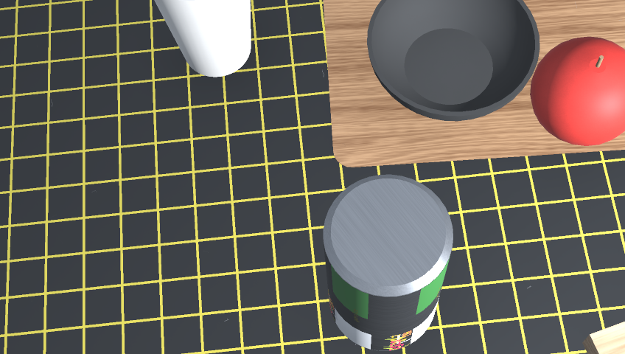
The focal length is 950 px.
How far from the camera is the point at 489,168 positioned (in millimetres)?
623

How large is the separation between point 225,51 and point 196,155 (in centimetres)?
7.2

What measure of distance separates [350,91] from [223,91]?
8.7cm

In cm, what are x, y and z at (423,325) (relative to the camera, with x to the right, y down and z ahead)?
(6.5, 8.6, 55.2)

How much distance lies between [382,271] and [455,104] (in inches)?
7.98

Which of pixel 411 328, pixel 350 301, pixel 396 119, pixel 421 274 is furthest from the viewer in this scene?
pixel 396 119

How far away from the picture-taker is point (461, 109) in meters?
0.631

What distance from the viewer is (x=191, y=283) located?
23.61 inches

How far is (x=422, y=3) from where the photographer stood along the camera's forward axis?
65.6cm

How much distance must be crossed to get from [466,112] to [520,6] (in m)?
0.089

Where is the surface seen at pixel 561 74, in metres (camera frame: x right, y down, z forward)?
(0.153, -0.063, 0.581)

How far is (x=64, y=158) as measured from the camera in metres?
0.639

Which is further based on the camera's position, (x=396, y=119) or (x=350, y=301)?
(x=396, y=119)

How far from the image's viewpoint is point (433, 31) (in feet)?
2.171

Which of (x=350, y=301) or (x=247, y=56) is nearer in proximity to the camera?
(x=350, y=301)

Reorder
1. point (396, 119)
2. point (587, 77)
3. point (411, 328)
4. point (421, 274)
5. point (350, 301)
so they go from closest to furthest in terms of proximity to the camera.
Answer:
1. point (421, 274)
2. point (350, 301)
3. point (411, 328)
4. point (587, 77)
5. point (396, 119)

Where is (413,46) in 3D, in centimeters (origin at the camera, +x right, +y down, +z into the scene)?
(7.0, -9.0, 65.7)

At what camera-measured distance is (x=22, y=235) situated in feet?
2.028

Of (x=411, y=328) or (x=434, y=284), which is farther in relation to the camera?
(x=411, y=328)

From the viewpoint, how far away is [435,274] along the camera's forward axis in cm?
47.1

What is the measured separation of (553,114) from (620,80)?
0.044 meters

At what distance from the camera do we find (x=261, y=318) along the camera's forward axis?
58.9cm

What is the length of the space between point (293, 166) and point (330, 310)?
0.101 meters
